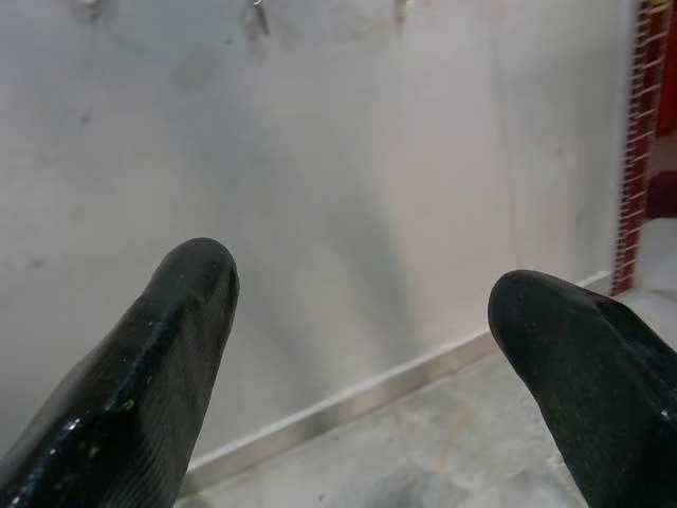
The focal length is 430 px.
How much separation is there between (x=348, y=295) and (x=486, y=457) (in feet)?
1.453

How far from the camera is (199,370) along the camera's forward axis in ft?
0.256

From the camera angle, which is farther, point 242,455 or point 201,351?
point 242,455

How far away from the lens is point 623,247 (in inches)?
41.85

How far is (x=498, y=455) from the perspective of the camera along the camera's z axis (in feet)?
2.922

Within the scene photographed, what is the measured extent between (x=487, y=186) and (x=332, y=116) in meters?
0.354

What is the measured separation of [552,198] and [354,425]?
0.696 meters

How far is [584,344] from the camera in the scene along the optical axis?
0.072 meters

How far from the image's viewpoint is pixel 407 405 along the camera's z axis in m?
1.042

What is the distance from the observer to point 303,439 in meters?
1.023

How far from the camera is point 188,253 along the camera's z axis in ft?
0.311

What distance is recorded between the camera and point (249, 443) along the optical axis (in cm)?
97.4

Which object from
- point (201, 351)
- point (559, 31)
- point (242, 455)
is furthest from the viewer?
point (242, 455)

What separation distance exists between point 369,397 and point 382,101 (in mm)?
671

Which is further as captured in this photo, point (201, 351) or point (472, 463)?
point (472, 463)

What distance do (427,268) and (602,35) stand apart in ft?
1.864

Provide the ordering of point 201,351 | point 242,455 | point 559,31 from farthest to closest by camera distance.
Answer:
point 242,455 > point 559,31 > point 201,351

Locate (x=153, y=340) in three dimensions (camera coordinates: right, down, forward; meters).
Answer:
(-0.028, 0.013, 0.063)

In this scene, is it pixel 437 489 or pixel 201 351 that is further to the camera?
pixel 437 489

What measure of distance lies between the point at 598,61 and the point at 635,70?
82 millimetres

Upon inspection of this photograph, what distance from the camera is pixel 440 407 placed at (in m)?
1.013

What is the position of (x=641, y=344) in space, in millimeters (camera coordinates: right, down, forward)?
(46, 14, 66)

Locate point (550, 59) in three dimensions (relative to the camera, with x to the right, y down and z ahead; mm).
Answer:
(403, -371, 827)
